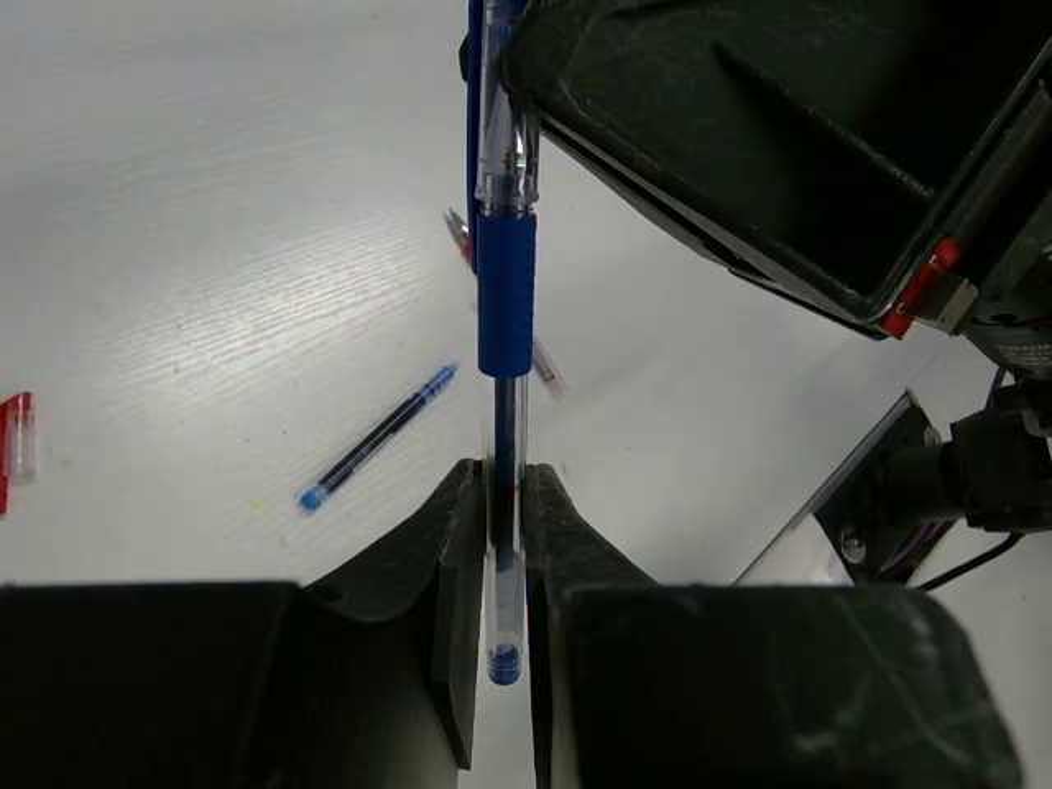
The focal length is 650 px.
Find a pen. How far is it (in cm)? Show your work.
Pixel: (400, 418)
Opposite edges: (304, 507), (456, 366)
Apparent size = √((456 − 304)² + (507 − 366)²) = 207 px
Physical size ≈ 11.6 cm
Distance = focal length × physical size / apparent size = 650 × 11.6 / 207 = 36.4 cm
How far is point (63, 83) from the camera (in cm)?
31.2
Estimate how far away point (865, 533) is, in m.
0.526
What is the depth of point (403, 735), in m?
0.061
